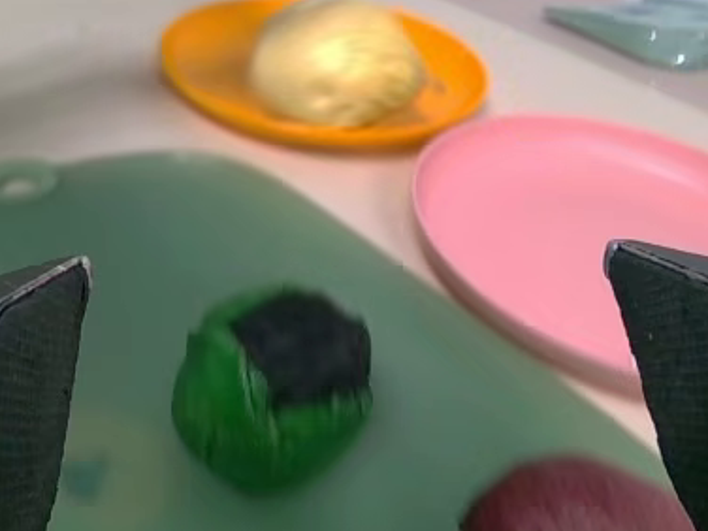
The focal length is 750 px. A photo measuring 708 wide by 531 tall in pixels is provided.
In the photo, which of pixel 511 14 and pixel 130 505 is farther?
pixel 511 14

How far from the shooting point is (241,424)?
0.191 metres

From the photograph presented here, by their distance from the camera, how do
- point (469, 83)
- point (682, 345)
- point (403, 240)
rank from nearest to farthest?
point (682, 345), point (403, 240), point (469, 83)

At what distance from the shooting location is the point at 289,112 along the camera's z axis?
0.373 meters

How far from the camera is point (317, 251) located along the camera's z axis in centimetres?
31.7

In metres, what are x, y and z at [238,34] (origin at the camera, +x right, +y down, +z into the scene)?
(-0.077, -0.155, 0.488)

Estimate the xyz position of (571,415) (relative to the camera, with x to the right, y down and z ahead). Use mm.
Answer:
(73, 51, 265)

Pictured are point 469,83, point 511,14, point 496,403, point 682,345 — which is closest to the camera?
point 682,345

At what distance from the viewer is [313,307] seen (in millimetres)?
213

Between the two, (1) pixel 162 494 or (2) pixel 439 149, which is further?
(2) pixel 439 149

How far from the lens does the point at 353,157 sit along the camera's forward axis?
1.281 feet

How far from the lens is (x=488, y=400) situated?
26.3cm

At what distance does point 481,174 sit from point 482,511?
0.756 feet

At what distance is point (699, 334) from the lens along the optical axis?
0.085m

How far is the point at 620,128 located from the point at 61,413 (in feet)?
1.267

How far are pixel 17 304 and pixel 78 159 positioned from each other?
0.969 feet

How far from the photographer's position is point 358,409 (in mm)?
212

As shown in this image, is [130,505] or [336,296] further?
[336,296]

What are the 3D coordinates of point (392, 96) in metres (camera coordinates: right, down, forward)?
(0.020, -0.088, 0.391)

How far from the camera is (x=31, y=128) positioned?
364 mm

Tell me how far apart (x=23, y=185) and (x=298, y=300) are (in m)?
0.174

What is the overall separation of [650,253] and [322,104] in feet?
0.963

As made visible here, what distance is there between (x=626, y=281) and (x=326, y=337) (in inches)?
4.54
